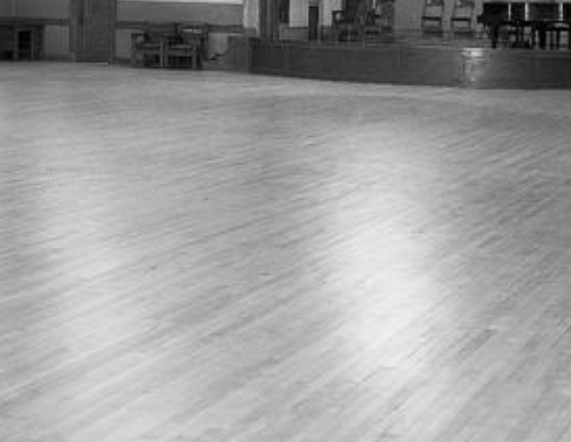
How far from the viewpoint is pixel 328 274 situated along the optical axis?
670 cm

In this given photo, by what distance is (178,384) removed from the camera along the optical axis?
189 inches

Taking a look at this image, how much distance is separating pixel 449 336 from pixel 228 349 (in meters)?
0.78

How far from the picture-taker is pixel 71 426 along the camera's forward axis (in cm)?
431

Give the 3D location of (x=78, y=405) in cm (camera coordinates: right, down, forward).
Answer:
(-57, 51, 453)

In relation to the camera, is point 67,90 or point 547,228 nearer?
point 547,228

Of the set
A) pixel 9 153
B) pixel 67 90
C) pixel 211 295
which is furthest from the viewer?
pixel 67 90

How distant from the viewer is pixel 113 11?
76.0ft

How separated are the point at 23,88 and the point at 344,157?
22.8 ft

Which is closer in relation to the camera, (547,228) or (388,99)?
(547,228)

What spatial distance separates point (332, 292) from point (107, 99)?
10100 mm

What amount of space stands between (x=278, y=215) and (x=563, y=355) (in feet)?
10.4

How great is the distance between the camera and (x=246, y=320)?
577 centimetres

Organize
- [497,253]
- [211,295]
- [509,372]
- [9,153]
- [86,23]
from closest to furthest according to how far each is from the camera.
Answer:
[509,372], [211,295], [497,253], [9,153], [86,23]

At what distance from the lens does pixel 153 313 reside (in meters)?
5.83

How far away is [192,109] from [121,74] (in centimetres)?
566

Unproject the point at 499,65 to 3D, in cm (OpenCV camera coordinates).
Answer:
(257, -187, 1976)

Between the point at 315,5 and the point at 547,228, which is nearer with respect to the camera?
the point at 547,228

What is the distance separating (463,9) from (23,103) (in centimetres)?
969

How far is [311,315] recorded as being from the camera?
586 cm

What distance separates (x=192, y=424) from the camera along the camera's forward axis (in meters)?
4.37

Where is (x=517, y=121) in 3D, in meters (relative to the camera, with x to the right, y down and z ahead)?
(2.05, -0.88, 14.55)

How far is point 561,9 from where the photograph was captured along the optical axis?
21525 millimetres
